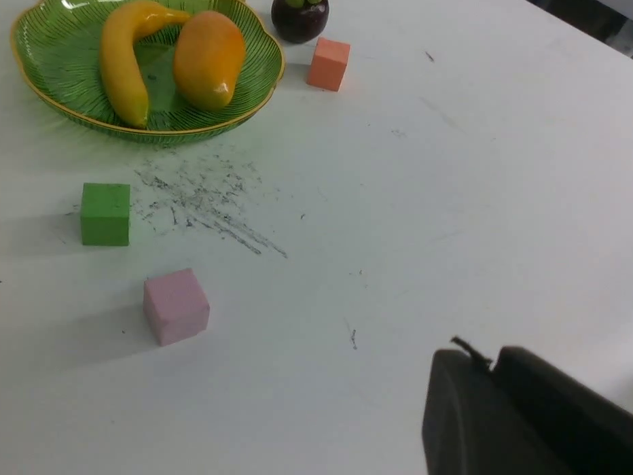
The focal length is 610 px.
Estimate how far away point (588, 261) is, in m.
0.568
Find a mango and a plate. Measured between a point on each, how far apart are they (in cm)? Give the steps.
Mango: pixel (208, 49), depth ≈ 55.9 cm
Plate: pixel (58, 27), depth ≈ 60.2 cm
Offset in the image plane ≈ 15.4 cm
Depth offset = 60.2 - 55.9 = 4.3 cm
Total distance = √(offset in the image plane² + depth offset²) = √(15.4² + 4.3²) = 16.0 cm
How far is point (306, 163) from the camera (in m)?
0.589
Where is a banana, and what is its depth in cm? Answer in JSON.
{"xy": [142, 17], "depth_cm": 59.5}
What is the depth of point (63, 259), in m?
0.461
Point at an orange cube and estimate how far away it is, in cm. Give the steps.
Pixel: (332, 51)
Edge pixels: (312, 59), (345, 68)
Span in the image = √((345 - 312)² + (68 - 59)²) = 34 px
Actual span ≈ 3.4 cm
Distance = focal length × actual span / span in the image = 610 × 3.4 / 34 = 61.0 cm
